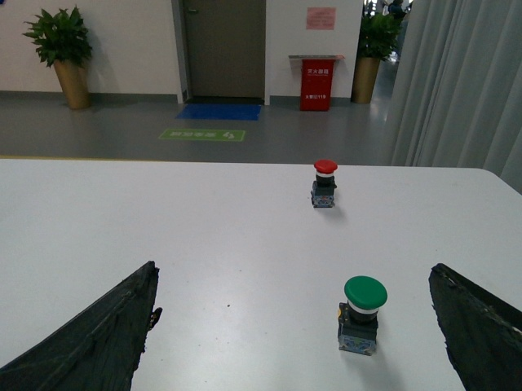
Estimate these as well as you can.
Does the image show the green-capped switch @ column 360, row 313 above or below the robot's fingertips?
below
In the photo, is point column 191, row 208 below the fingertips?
no
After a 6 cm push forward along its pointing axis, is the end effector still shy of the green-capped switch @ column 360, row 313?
yes
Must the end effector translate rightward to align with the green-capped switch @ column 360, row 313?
yes
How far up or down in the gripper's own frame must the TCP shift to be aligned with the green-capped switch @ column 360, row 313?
down 15.8 cm
